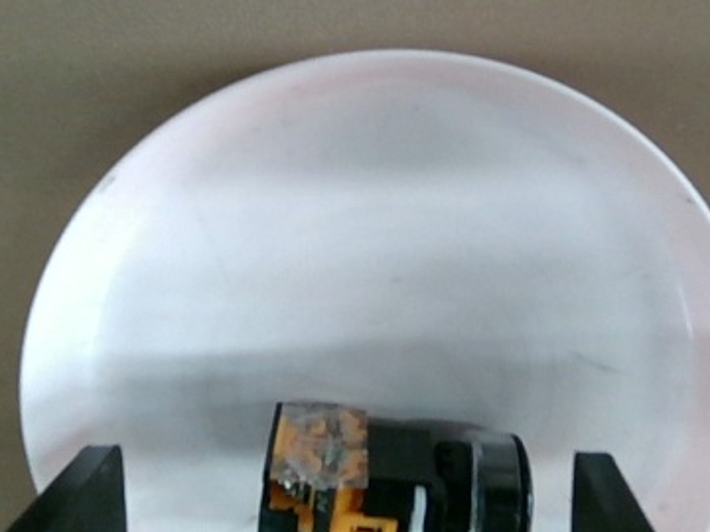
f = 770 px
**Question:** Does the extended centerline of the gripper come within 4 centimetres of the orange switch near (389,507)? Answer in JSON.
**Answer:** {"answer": true}

